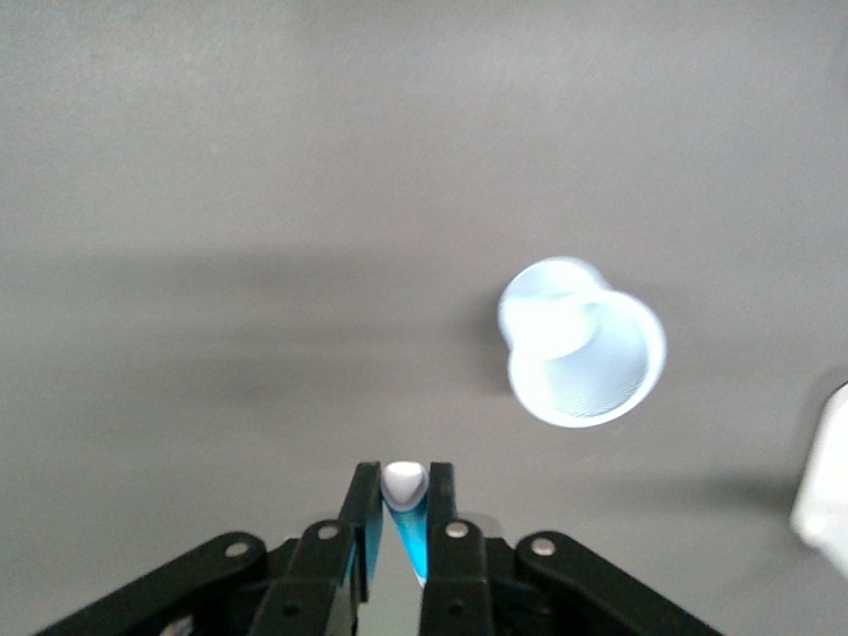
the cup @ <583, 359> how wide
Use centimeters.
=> 8.8 centimeters
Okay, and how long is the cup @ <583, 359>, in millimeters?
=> 125 millimeters
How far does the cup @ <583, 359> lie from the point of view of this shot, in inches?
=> 15.1 inches
